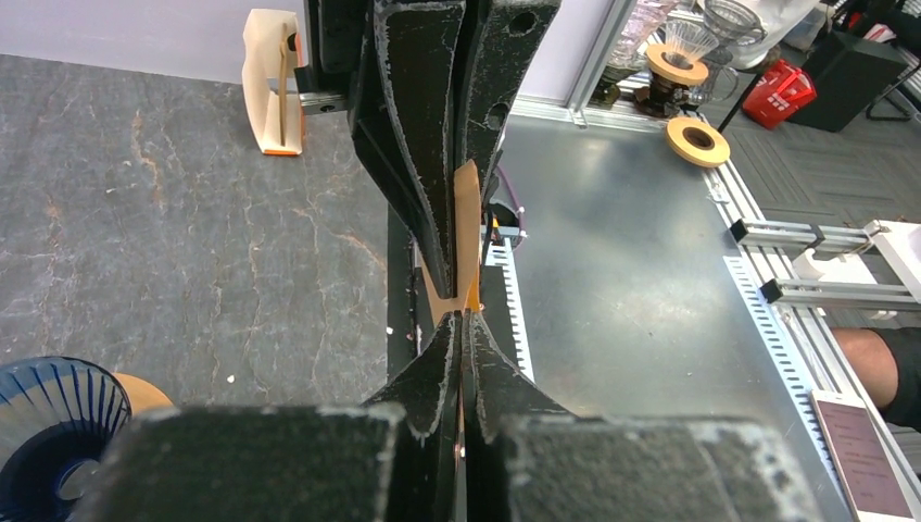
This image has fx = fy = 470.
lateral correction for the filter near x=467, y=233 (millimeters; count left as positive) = -2
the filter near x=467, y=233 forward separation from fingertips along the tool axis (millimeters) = 36
